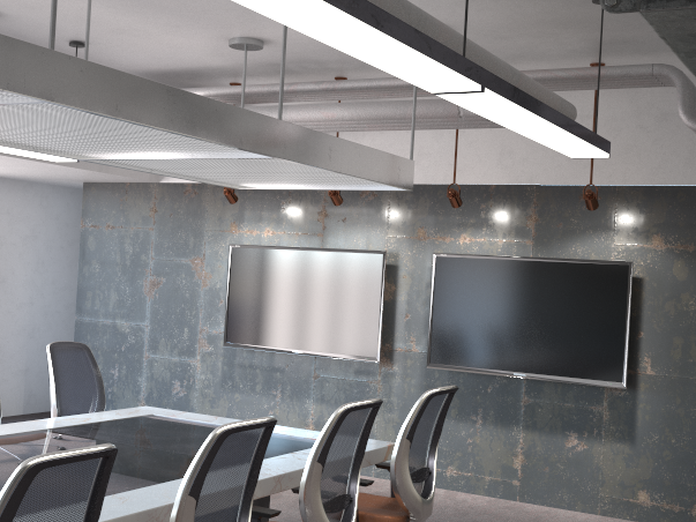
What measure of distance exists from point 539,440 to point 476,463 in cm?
58

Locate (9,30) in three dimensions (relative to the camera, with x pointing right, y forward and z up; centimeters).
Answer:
(-245, 730, 167)

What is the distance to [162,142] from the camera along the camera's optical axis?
4.96 meters

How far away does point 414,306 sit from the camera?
8739 millimetres

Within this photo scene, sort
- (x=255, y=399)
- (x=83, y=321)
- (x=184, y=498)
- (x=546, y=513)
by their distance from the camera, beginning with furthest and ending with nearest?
(x=83, y=321), (x=255, y=399), (x=546, y=513), (x=184, y=498)

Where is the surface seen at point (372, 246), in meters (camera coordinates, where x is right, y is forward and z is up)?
(0.21, 8.95, 0.13)

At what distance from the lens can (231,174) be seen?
6.45m

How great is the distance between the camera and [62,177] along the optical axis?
1006cm

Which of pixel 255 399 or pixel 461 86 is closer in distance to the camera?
pixel 461 86

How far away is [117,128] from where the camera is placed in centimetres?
454

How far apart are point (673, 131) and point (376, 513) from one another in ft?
13.2

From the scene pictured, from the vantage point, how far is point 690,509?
7651 mm

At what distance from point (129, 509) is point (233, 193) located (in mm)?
5191

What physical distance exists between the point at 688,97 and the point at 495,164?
2.16 meters

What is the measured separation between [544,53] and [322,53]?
62.8 inches

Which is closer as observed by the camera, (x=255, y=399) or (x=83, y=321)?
(x=255, y=399)

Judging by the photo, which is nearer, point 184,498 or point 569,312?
point 184,498

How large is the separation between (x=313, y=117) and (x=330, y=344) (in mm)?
2466

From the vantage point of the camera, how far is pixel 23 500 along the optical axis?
2956mm

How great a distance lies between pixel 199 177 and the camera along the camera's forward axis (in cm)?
673

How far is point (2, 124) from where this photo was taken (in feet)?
15.0

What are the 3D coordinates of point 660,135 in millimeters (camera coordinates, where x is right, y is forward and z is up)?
(2358, 7866, 945)

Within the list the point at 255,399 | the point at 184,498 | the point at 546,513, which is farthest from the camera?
the point at 255,399
